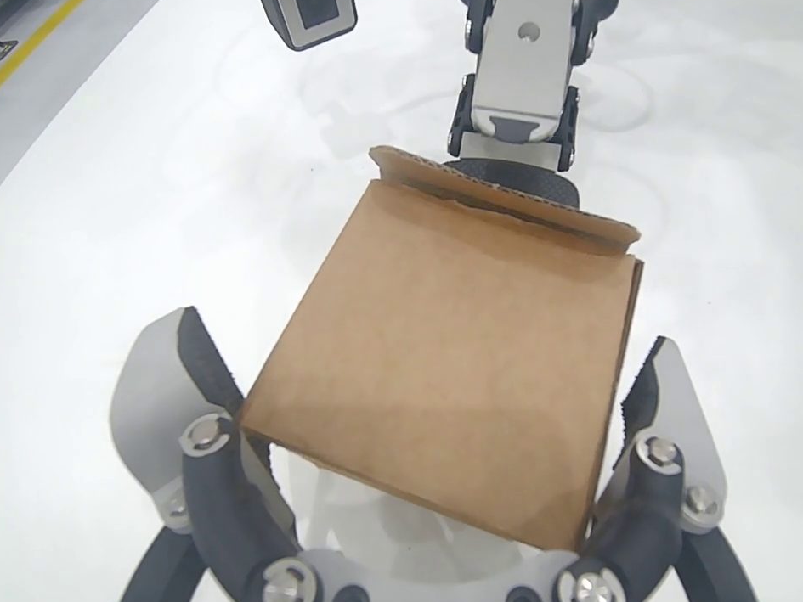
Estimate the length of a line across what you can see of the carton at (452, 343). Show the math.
True size: about 8.2 cm
Edge pixels: (304, 295), (614, 397)
Size in pixels = sqrt((614 - 304)^2 + (397 - 295)^2) = 326 px
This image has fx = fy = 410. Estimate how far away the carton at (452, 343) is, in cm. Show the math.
Distance = focal length * true size / size in pixels = 410 * 8.2 / 326 = 10.3 cm
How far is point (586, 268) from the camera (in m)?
0.111
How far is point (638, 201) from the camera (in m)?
0.227
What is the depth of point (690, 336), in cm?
19.1
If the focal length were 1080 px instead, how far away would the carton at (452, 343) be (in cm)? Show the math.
Distance = focal length * true size / size in pixels = 1080 * 8.2 / 326 = 27.2 cm
